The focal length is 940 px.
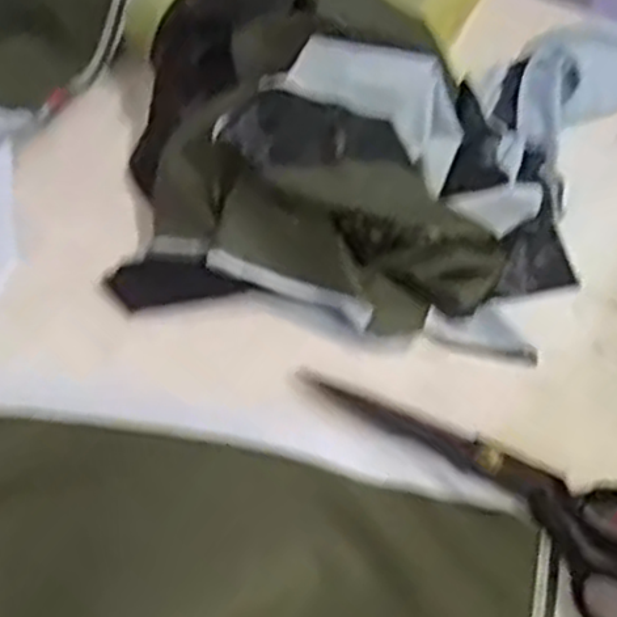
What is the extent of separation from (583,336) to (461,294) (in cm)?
9.5

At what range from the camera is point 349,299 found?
698 mm

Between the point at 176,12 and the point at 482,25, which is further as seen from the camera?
the point at 482,25

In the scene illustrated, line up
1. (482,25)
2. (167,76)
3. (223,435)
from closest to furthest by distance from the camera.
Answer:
(223,435)
(167,76)
(482,25)

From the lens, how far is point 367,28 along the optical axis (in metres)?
0.79

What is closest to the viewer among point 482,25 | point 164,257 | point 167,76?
point 164,257

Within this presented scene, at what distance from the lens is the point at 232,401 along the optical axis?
0.67 metres

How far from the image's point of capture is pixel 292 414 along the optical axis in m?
0.66

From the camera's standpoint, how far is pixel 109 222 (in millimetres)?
772

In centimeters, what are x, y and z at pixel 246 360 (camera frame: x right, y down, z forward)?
(-4.5, 3.8, 68.9)

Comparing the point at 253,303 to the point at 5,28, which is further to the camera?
the point at 5,28

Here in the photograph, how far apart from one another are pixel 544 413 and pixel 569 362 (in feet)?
0.15

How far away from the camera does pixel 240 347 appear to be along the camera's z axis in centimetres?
69.4

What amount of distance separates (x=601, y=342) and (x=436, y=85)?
0.23 meters

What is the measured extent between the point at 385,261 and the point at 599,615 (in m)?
0.28

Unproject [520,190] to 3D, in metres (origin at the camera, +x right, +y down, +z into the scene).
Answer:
(0.170, -0.095, 0.747)

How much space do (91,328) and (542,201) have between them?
0.37 metres

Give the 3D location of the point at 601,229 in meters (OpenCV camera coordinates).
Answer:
(0.235, -0.063, 0.746)

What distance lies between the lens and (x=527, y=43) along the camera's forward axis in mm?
913

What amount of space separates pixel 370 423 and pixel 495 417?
9.2 cm

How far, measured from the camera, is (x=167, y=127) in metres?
0.82

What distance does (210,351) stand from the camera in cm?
69.2
